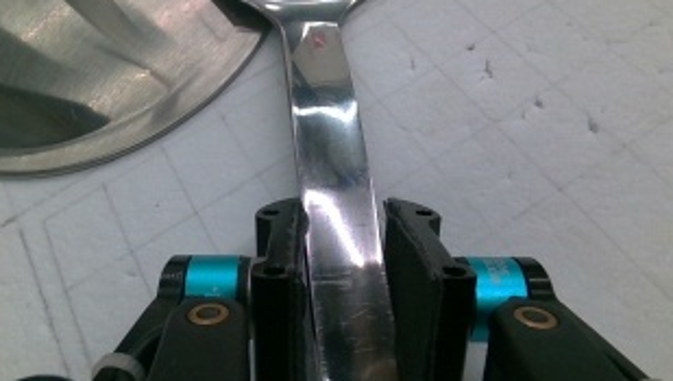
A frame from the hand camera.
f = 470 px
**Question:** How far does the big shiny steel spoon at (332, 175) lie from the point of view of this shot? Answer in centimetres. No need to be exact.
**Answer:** 10 centimetres

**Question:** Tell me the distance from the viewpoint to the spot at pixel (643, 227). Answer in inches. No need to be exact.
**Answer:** 4 inches

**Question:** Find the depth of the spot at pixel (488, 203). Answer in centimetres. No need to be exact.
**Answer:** 12 centimetres

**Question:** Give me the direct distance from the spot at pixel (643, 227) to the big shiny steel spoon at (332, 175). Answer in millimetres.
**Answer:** 73 millimetres

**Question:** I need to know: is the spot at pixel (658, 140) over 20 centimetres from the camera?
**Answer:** no

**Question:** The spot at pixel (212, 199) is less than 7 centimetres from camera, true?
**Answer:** no

